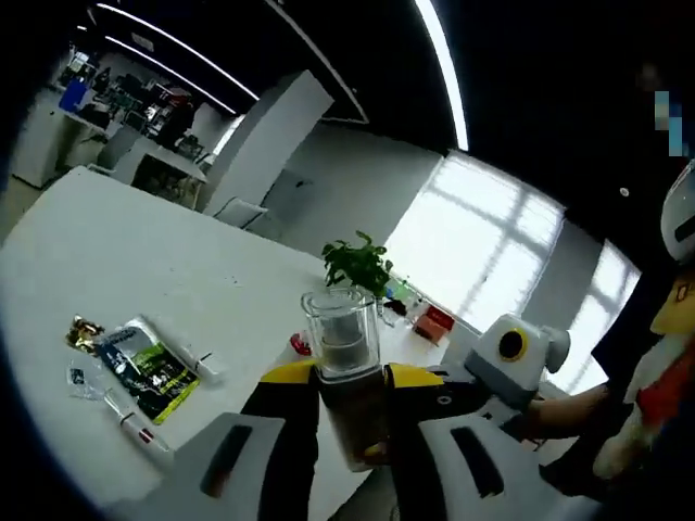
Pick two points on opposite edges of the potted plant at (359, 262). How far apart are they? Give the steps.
Physical size ≈ 35.9 cm
Opposite edges: (322, 251), (389, 272)
Size in pixels = sqrt((389 - 322)^2 + (272 - 251)^2) = 70 px
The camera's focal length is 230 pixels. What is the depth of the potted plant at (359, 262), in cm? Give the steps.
Depth = focal length * physical size / size in pixels = 230 * 35.9 / 70 = 118.0 cm
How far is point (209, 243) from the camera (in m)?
0.738
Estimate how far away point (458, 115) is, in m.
1.756
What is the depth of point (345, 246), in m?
1.139
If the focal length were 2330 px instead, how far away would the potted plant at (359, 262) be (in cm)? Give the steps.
Depth = focal length * physical size / size in pixels = 2330 * 35.9 / 70 = 1195.0 cm
